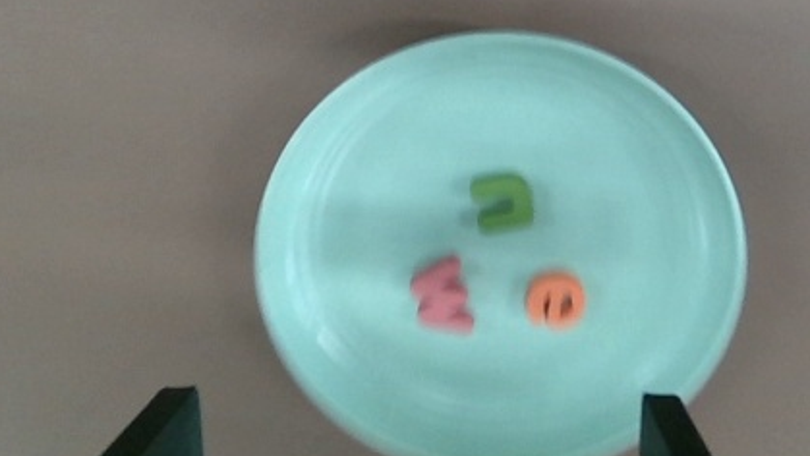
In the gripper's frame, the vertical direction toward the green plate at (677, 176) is up.
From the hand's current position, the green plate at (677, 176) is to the right.
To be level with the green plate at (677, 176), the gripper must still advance 14.6 cm.
